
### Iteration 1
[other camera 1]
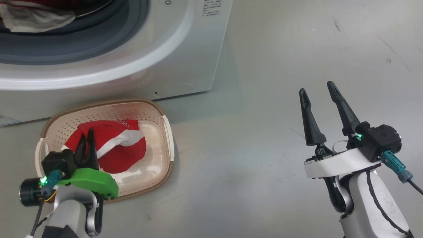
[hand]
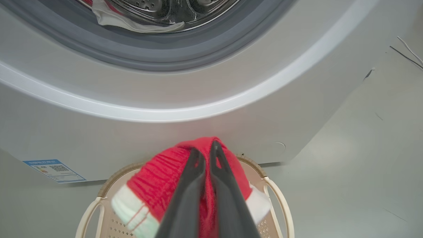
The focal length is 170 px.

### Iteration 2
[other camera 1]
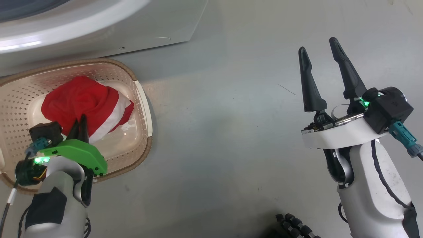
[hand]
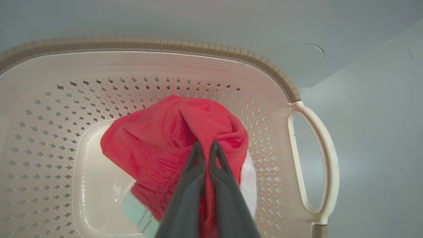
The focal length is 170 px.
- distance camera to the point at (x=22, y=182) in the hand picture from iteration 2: 161 mm
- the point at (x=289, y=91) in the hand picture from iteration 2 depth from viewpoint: 155 mm
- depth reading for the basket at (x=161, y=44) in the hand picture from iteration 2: 169 mm
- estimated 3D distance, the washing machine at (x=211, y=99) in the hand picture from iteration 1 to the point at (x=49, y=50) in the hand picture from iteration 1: 198 mm
